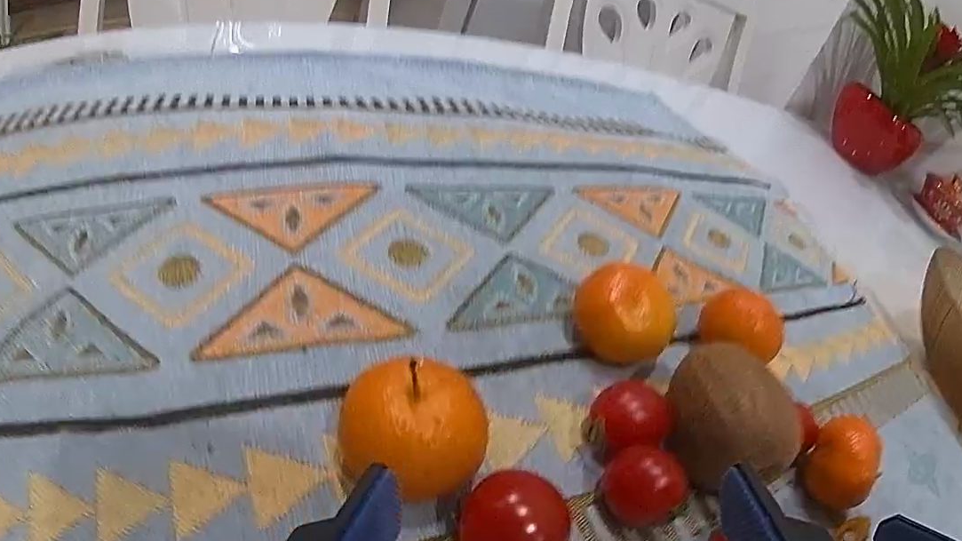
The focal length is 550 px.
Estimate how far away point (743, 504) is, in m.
0.104
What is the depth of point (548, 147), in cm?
33.7
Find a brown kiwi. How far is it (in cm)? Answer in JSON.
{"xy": [733, 425], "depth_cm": 18.4}
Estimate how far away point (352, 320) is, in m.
0.200
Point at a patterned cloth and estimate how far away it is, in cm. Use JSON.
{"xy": [115, 297], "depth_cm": 15.9}
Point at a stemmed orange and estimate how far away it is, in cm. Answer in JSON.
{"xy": [415, 425], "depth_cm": 14.6}
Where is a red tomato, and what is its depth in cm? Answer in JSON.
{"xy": [515, 525], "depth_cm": 14.4}
